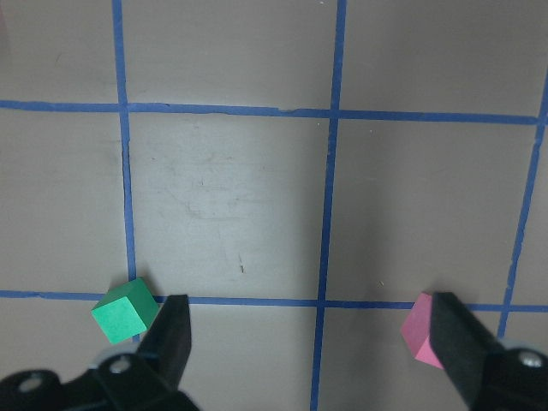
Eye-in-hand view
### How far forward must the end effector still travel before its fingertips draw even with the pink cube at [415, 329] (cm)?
30.6cm or so.

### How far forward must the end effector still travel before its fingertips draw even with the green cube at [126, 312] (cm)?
27.1cm or so.

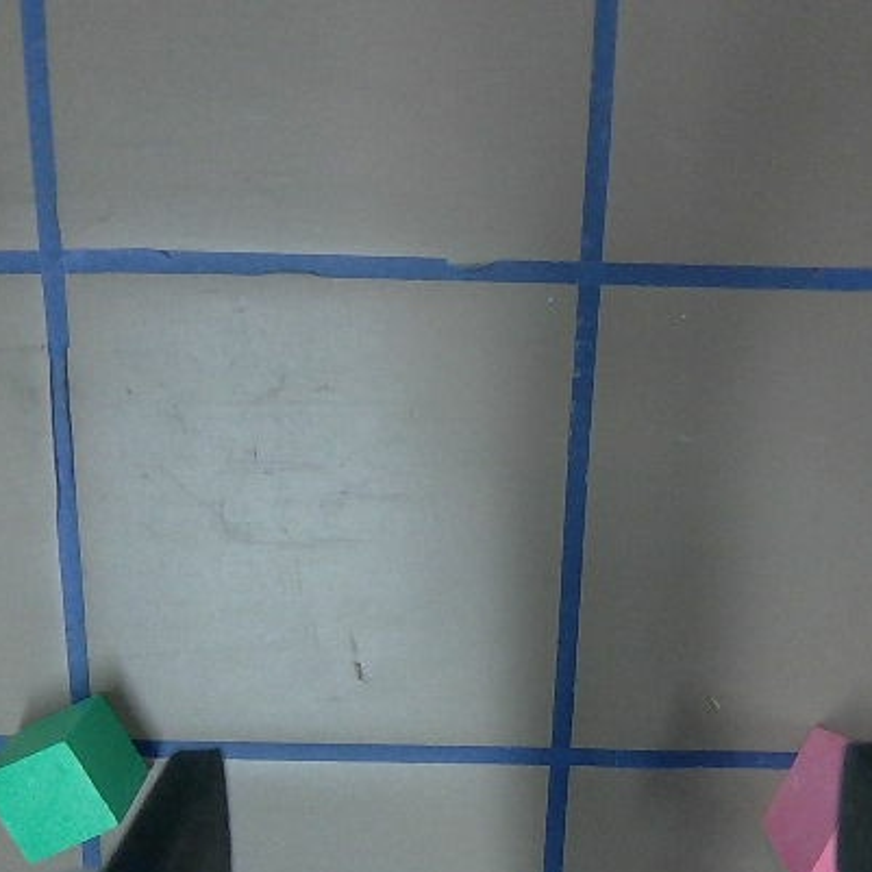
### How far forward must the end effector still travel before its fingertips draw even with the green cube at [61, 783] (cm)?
27.3cm or so.

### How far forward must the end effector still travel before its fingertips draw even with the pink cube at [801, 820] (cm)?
30.7cm or so.

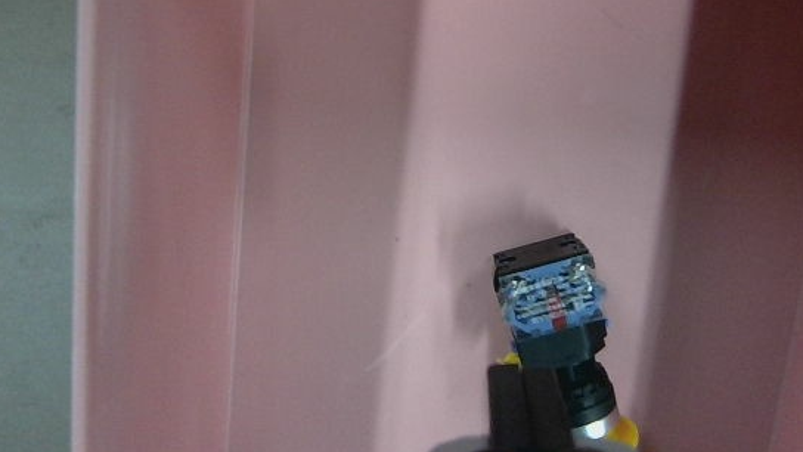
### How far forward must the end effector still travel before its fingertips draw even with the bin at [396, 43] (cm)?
9.3cm or so.

